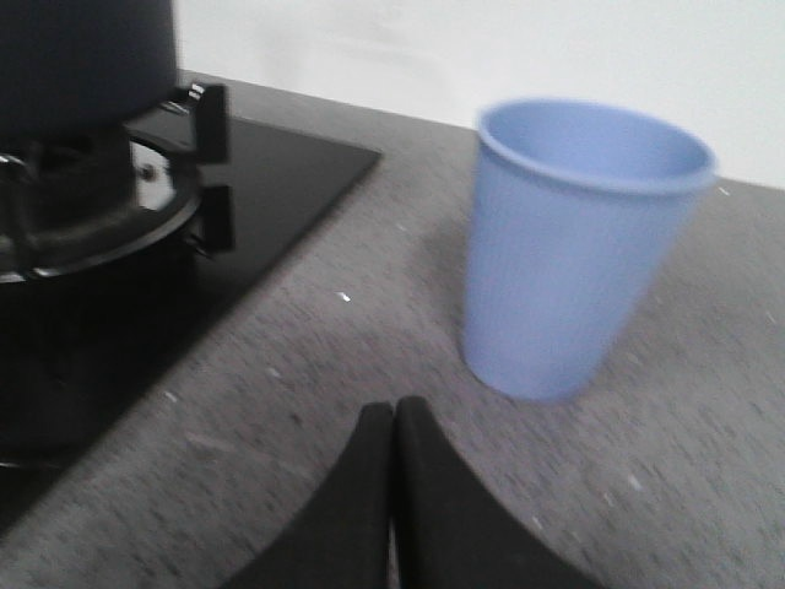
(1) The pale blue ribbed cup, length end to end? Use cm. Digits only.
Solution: 11.6
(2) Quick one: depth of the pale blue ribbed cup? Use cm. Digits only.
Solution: 17.8
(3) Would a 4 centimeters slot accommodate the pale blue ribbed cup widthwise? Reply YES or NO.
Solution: NO
